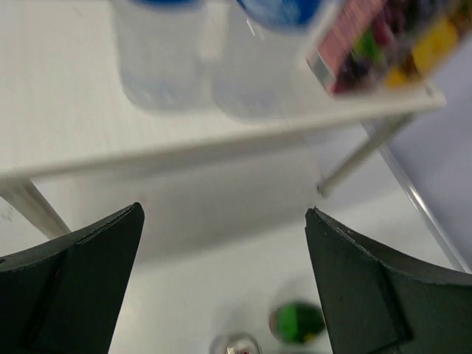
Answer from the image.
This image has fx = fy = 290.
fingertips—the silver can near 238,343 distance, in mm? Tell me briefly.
The fingertips are 298mm from the silver can near 238,343.

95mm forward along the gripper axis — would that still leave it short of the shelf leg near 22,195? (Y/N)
N

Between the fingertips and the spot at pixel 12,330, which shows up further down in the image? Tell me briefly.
The spot at pixel 12,330 is further down in the image.

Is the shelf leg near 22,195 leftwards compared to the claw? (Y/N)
Y

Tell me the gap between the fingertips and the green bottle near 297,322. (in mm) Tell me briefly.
I estimate 347mm.

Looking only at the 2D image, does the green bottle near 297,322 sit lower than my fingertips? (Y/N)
Y.

